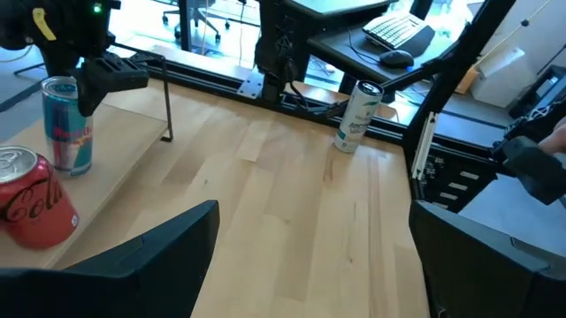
- How far apart sideways are the gripper tips and the red can @ [38, 213], and in what direction?
- 10.8 inches left to line up with the red can @ [38, 213].
- In the wrist-mounted camera's picture, how far above or below the tool's aim does the red can @ [38, 213] appear?
- Approximately 3.9 inches down.
- remaining fingertip advance to the red can @ [38, 213]?
- Close to 6.6 inches.
